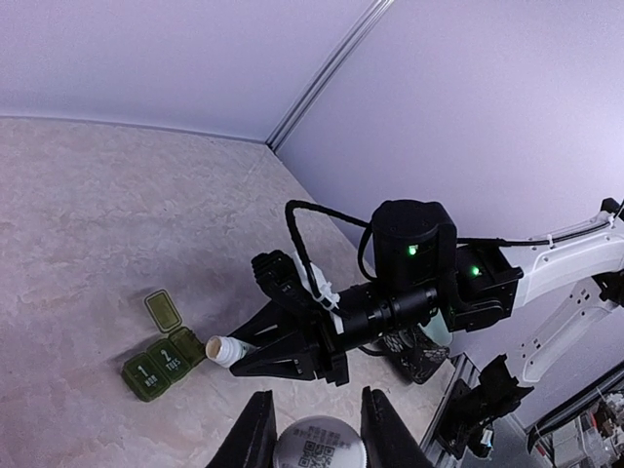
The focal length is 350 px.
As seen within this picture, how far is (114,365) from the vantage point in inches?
10.53

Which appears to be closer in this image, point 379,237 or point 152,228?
point 379,237

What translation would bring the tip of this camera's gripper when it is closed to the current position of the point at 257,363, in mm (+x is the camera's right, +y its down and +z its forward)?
(-50, 62, 191)

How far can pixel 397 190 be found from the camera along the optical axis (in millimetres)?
785

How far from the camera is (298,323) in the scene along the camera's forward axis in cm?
29.0

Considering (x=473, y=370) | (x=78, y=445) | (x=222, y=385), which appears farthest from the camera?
(x=473, y=370)

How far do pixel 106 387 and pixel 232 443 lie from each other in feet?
0.858

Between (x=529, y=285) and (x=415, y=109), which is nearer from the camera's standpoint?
(x=529, y=285)

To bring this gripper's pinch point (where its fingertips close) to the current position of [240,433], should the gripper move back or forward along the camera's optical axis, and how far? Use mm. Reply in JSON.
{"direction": "back", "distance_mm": 25}

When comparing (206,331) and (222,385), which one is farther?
(206,331)

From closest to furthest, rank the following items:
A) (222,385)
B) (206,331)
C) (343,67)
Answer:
(222,385) → (206,331) → (343,67)

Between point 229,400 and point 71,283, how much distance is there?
20.4cm

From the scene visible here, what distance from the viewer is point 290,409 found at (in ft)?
1.170

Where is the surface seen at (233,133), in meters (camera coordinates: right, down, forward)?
(-0.196, -0.250, 0.809)

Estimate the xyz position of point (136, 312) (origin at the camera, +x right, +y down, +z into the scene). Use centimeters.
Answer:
(-18.6, 8.2, 32.4)

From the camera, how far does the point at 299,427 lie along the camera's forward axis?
3.30 inches

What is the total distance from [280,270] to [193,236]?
26.8 cm

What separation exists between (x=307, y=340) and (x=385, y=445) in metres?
0.218

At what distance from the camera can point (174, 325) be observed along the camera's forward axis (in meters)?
0.320

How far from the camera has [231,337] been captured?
306 mm

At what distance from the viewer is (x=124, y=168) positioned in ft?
1.523

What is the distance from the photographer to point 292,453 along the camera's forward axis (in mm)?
78

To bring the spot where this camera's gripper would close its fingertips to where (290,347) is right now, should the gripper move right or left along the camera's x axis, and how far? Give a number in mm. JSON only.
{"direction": "left", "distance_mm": 21}

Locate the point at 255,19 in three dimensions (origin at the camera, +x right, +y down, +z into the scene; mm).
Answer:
(-112, -423, 580)

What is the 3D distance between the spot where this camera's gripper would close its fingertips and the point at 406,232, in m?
0.191

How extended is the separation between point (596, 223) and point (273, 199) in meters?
0.562

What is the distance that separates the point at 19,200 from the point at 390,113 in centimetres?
74.8
